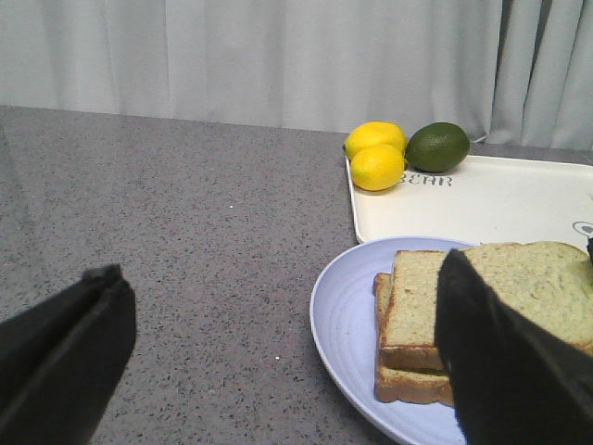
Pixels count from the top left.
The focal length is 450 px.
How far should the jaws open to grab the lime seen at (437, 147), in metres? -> Roughly 0.08m.
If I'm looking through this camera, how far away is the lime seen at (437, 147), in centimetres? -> Roughly 60cm.
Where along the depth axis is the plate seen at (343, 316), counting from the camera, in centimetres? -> Roughly 36cm.
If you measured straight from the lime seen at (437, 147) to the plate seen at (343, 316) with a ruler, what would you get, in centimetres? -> Roughly 32cm.
